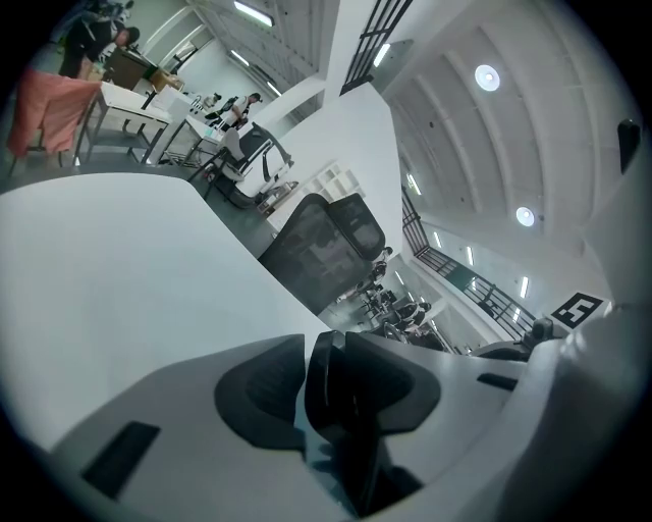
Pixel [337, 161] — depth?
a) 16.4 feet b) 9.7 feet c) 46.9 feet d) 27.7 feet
b) 9.7 feet
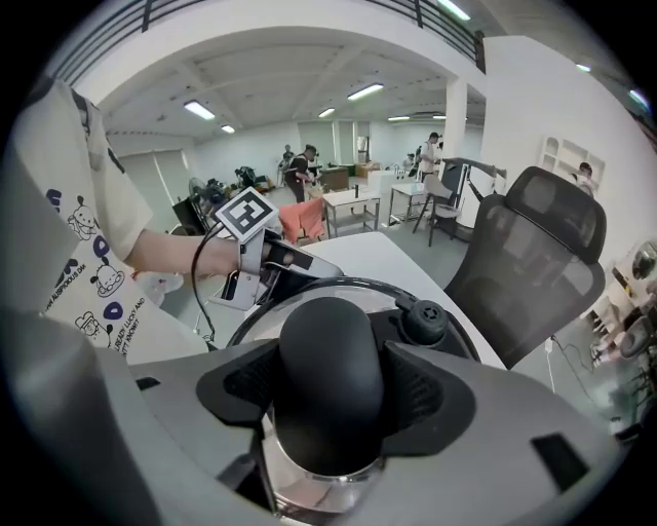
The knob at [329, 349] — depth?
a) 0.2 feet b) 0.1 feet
a) 0.2 feet
